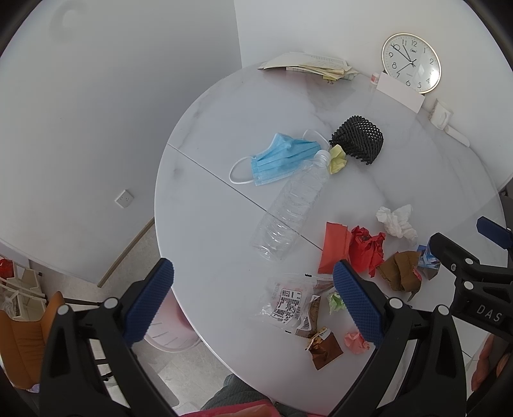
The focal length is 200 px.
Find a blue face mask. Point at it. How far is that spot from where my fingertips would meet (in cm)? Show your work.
Where the fingertips would meet: pixel (252, 260), depth ≈ 13.1 cm
Blue face mask: pixel (282, 159), depth ≈ 34.8 cm
Forward = object depth - fingertip depth = 34.8 - 13.1 = 21.7 cm
Right of the fingertips ≈ 5.5 cm
Down from the fingertips ≈ -12.5 cm
Total distance = √(forward² + right² + down²) = √(21.7² + 5.5² + (-12.5)²) = 25.6 cm
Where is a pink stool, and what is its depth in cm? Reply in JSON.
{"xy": [170, 334], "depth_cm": 51.8}
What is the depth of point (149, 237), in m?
1.134
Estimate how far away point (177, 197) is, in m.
0.365
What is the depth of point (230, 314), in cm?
26.1
